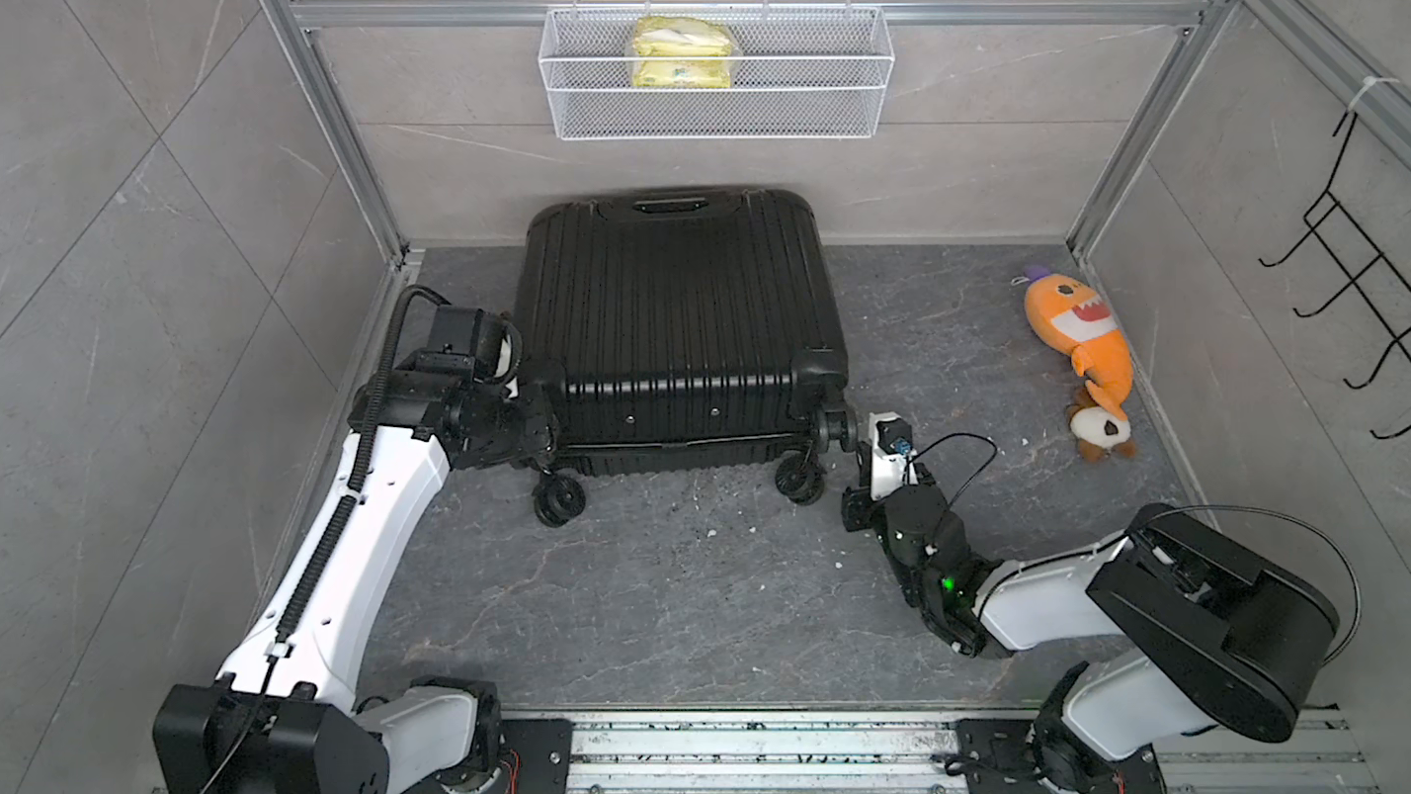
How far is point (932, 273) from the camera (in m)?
1.201
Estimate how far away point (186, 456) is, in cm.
79.3
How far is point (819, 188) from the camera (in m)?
1.185
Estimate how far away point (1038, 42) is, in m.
0.988
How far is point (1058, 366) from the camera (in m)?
1.072
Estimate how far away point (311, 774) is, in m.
0.377
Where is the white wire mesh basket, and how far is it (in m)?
(647, 71), 0.882 m
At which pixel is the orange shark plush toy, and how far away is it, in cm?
(1070, 316), 103.1 cm
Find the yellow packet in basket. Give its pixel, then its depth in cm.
(669, 50), 89.5 cm
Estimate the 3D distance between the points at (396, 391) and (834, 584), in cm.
58.0
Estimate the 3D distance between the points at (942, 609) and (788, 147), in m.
0.695
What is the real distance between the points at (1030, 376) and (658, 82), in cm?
68.7
